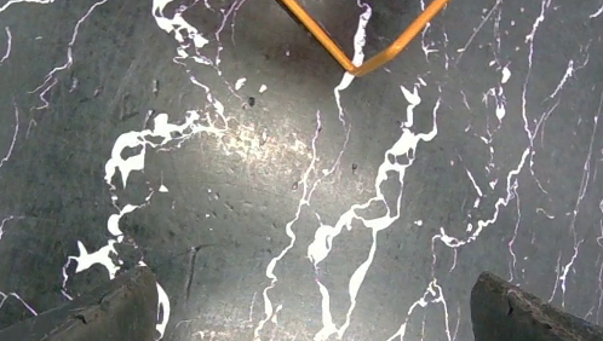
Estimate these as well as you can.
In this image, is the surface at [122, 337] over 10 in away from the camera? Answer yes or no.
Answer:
No
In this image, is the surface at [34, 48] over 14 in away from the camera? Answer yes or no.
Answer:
No
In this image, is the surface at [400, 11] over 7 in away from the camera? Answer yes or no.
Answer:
Yes
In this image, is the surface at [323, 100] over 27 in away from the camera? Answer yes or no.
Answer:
No
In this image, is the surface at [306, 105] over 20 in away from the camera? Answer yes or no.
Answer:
No
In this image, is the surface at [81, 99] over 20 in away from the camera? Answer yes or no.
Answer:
No
